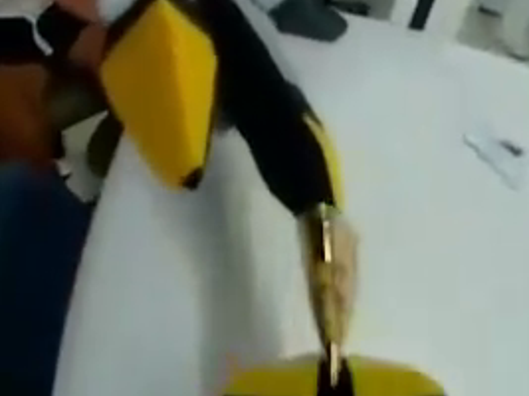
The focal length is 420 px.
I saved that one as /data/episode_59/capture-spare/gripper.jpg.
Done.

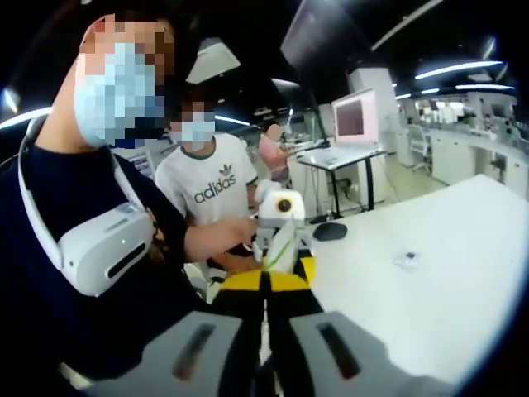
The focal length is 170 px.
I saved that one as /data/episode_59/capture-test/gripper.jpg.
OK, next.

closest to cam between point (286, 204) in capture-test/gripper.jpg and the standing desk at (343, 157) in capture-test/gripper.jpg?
point (286, 204) in capture-test/gripper.jpg

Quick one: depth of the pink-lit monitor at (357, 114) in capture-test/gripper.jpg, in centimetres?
59.1 cm

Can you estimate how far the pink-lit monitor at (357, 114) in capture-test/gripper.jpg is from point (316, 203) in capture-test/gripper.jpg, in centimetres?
138.0 cm

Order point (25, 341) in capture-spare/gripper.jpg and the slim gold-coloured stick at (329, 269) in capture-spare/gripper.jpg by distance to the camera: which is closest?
the slim gold-coloured stick at (329, 269) in capture-spare/gripper.jpg

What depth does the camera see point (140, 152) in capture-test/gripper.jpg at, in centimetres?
374.1 cm

